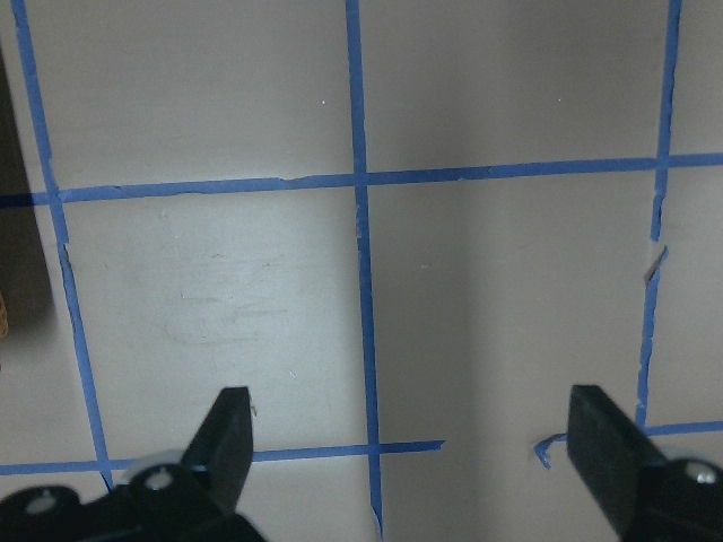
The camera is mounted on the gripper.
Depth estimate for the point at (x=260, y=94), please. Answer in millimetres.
390 mm
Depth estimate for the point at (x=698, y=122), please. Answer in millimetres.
403 mm
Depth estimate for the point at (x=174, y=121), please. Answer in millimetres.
393 mm
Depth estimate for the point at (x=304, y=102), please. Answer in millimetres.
392 mm
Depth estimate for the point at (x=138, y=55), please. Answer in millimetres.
381 mm
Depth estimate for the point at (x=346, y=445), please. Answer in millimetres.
463 mm
